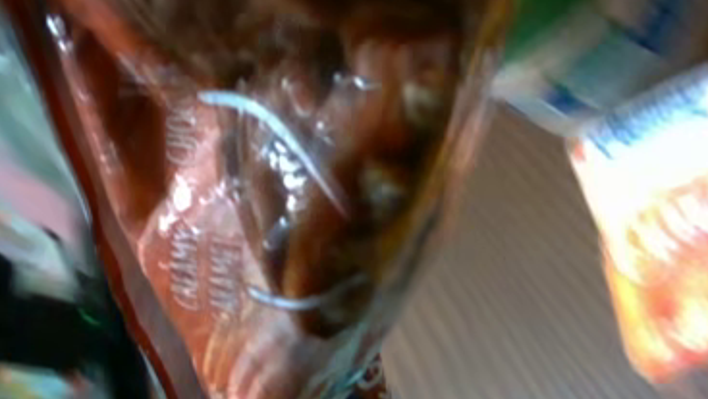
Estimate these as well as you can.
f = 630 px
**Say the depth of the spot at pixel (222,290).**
About 7.1 centimetres.

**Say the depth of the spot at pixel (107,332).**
About 44.7 centimetres.

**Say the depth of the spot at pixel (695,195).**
About 17.0 centimetres.

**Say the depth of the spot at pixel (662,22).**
About 19.0 centimetres.

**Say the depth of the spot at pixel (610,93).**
About 20.0 centimetres.

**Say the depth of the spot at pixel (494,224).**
About 25.0 centimetres.

